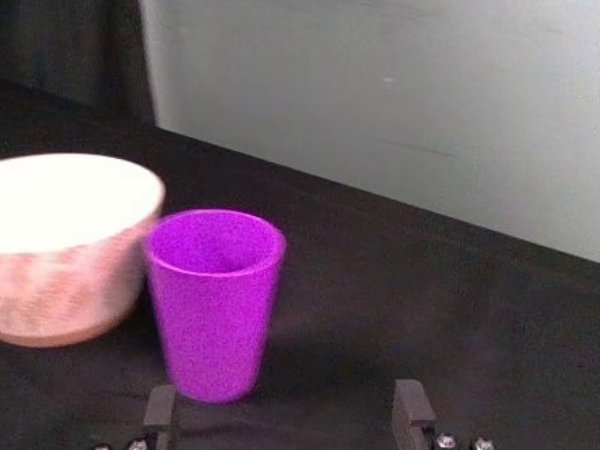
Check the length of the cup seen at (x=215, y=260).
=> close to 96 millimeters
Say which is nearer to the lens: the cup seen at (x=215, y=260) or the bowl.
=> the cup
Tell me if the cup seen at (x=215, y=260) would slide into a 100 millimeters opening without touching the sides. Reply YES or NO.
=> YES
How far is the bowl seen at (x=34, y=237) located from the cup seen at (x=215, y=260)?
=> I get 147 millimeters.
